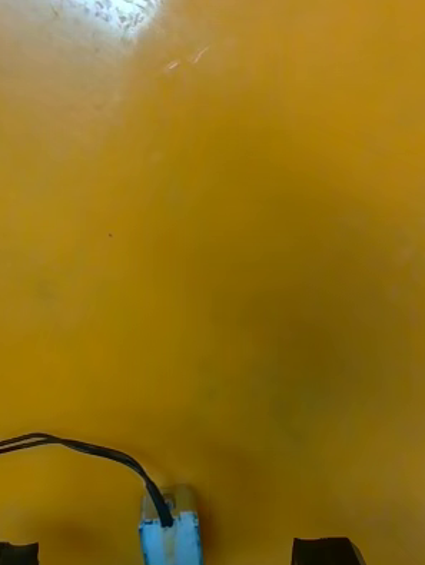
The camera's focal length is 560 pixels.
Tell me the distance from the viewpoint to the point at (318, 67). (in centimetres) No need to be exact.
9
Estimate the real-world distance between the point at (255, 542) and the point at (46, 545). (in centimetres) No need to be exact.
4
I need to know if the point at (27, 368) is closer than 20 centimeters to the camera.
yep
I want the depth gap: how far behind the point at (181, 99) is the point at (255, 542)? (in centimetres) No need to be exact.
2
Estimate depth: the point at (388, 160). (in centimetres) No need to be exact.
10
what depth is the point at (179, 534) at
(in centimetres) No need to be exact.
10
